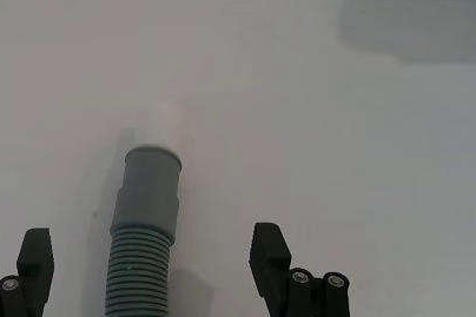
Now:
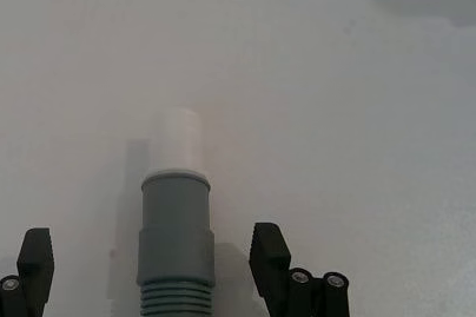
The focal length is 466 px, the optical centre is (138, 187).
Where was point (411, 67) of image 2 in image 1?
[367, 95]
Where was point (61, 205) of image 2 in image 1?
[55, 177]
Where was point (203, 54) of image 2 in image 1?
[192, 69]
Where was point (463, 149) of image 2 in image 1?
[403, 163]
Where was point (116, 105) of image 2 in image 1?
[113, 102]
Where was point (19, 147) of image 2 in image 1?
[27, 128]
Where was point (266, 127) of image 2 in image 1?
[237, 131]
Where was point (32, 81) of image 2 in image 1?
[46, 77]
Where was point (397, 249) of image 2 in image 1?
[335, 238]
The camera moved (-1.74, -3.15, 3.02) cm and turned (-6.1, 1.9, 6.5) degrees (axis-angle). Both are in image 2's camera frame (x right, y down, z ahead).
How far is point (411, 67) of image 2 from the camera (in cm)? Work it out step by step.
In image 1: (367, 95)
Lens distortion: small
With the camera's turn undone = (367, 95) rotated by (6.1, -1.9, -6.5) degrees = (340, 19)
Parallax in x = 340 - 411 = -71 px
Pixels from centre = 340 - 138 = 202 px
Depth = (focal length * move right - pixels from centre * move ahead) / parallax = (466 * (-1.74) - 202 * 3.02) / (-71) = (-810.84 - 610.04) / (-71) = -1420.88 / (-71) = 20.0 cm
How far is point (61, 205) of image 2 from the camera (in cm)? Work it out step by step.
In image 1: (55, 177)
Lens distortion: small
With the camera's turn undone = (55, 177) rotated by (6.1, -1.9, -6.5) degrees = (35, 137)
Parallax in y = 137 - 205 = -68 px
Pixels from centre = 137 - 187 = -50 px
Depth = (focal length * move down - pixels from centre * move ahead) / parallax = (466 * (-3.15) - (-50) * 3.02) / (-68) = (-1467.9 - (-151)) / (-68) = -1316.9 / (-68) = 19.4 cm
